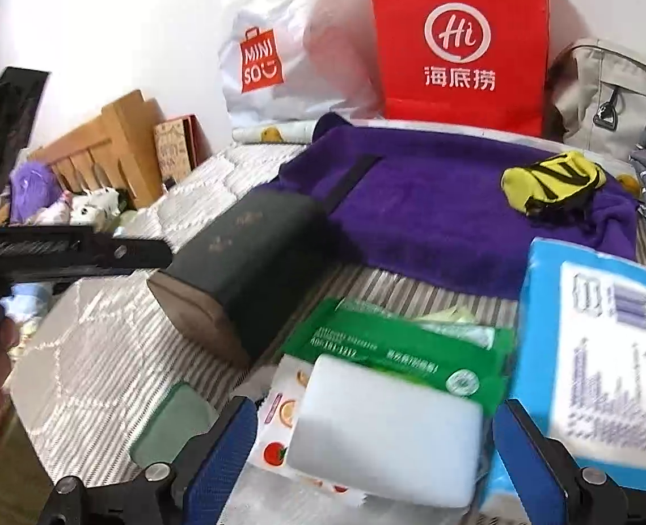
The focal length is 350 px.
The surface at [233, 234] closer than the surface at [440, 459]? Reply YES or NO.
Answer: NO
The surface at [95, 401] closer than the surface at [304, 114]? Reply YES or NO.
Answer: YES
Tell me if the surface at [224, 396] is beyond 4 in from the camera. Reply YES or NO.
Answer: YES
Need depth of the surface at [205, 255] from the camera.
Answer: ~8.9 in
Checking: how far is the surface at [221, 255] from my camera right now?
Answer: ~8.8 in
